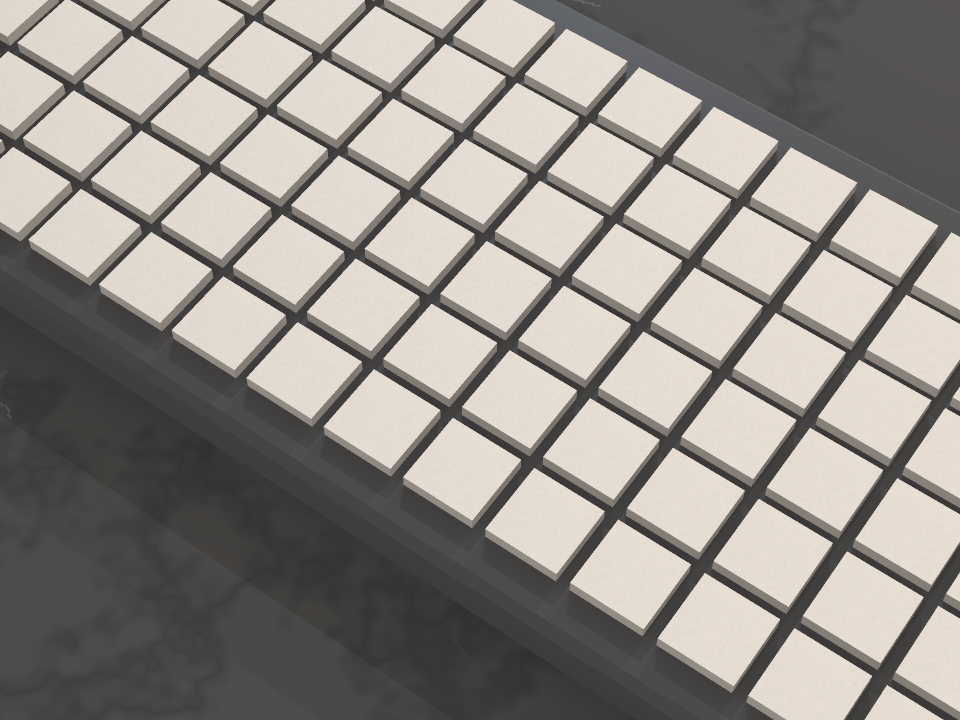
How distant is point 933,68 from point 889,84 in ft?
0.04

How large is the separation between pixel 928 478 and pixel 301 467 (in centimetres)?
11.9

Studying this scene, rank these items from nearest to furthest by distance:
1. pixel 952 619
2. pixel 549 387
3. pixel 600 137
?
pixel 952 619 < pixel 549 387 < pixel 600 137

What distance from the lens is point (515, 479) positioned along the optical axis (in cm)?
37.8

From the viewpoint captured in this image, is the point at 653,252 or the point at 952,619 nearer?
the point at 952,619

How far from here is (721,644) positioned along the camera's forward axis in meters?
0.36

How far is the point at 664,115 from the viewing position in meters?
0.42

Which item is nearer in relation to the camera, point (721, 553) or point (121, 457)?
point (721, 553)

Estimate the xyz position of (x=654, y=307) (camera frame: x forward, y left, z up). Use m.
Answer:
(0.399, -0.035, 0.011)

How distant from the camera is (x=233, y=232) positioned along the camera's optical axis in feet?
1.33

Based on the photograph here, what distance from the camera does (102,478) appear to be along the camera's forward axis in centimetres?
39.3

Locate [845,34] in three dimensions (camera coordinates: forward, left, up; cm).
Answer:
(45.7, -8.4, 7.5)

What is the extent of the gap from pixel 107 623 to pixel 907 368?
0.531 ft

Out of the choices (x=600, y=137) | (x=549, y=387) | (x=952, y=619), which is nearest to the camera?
(x=952, y=619)

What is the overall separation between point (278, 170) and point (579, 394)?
8.1cm

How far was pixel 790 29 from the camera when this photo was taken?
458mm

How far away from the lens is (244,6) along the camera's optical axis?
1.445 feet

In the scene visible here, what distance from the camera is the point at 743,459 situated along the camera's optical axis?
0.38 metres

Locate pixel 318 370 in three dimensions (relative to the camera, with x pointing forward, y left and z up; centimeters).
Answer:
(38.7, 3.2, -0.2)

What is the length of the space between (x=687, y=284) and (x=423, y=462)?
0.218ft

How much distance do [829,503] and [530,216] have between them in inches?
3.41

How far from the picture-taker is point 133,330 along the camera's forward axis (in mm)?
396
